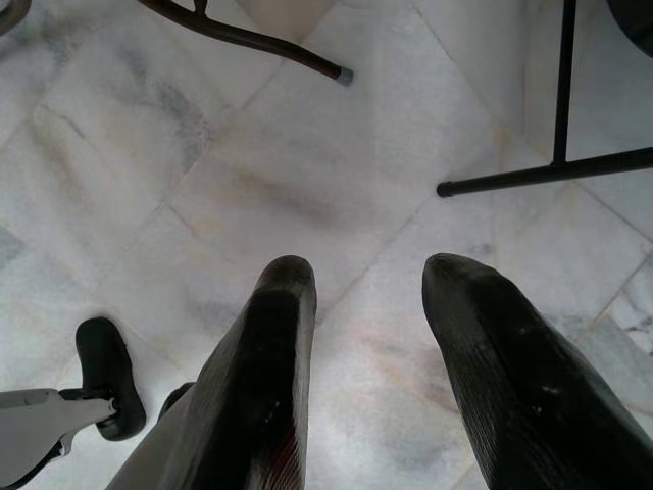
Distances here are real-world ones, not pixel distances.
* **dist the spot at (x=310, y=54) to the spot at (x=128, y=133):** 33.0 cm.
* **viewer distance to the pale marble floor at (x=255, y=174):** 66.9 cm.
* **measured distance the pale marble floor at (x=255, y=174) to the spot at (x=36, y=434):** 43.8 cm.
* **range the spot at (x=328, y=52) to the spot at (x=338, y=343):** 47.6 cm.
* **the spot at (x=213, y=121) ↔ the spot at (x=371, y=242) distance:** 32.6 cm.
